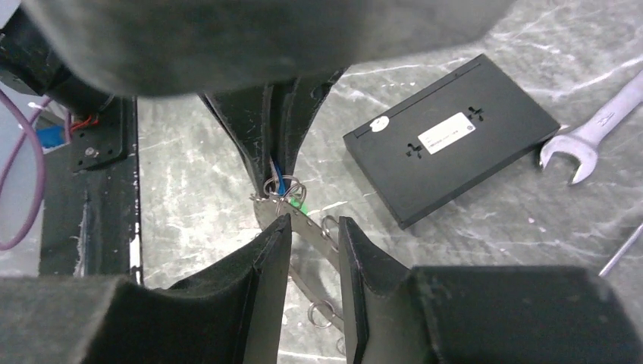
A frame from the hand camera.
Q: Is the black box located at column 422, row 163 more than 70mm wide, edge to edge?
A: Yes.
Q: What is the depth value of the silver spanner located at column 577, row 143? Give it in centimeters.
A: About 28.1cm.
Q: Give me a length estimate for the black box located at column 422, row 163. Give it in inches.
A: About 6.2in.
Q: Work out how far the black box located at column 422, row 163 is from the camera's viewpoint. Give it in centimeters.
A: About 28.6cm.
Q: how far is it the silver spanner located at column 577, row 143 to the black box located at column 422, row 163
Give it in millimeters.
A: About 134mm.
